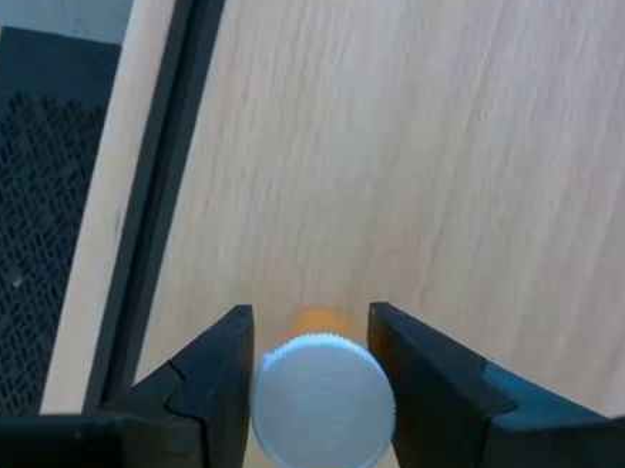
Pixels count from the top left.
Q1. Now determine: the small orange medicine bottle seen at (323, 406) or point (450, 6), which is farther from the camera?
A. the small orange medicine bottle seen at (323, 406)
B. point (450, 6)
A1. B

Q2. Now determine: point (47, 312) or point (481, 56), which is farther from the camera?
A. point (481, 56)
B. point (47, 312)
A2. B

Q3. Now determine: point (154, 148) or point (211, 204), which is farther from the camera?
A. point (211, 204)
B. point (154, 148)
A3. B

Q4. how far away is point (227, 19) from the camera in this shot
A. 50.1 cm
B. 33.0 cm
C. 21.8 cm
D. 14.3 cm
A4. D

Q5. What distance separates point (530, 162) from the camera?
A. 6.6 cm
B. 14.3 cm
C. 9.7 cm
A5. B

